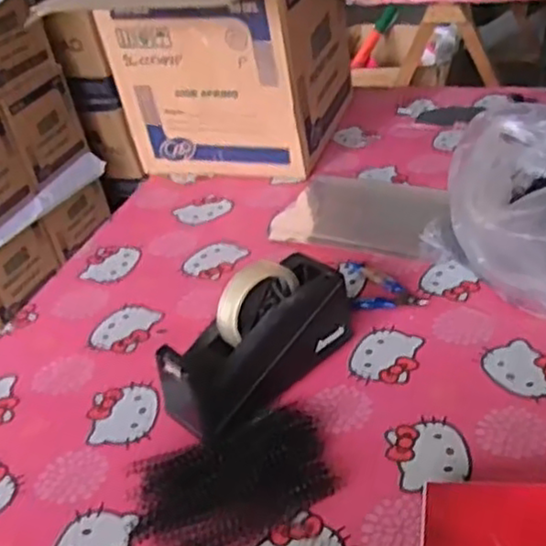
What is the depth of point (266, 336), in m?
0.66
